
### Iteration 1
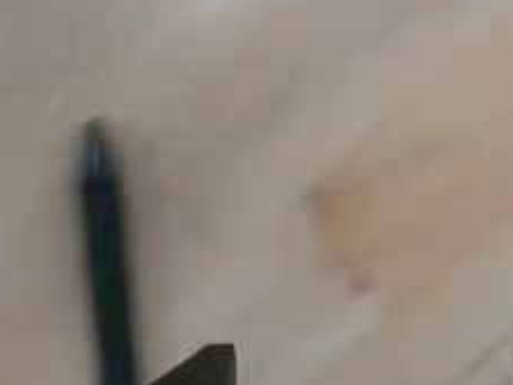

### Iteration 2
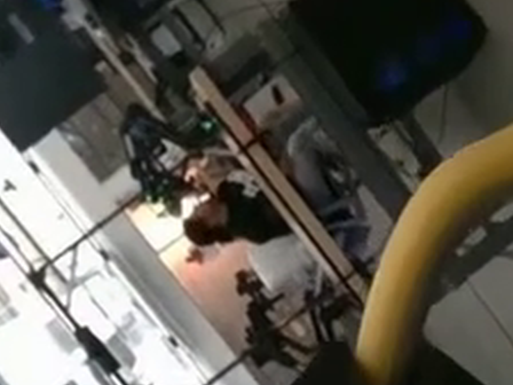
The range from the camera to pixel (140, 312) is 148.9 inches.
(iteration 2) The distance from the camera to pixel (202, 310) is 145.9 inches.
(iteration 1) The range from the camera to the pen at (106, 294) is 6.4 inches.
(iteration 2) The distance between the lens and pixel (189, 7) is 123.3 inches.
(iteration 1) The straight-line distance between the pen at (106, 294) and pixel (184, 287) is 0.7 inches.
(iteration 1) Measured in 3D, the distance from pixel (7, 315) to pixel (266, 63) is 3.0 inches.
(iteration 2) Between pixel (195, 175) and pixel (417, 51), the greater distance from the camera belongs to pixel (195, 175).
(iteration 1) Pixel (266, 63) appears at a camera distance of 6.4 inches.
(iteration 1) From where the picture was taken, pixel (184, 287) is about 6.7 inches away.
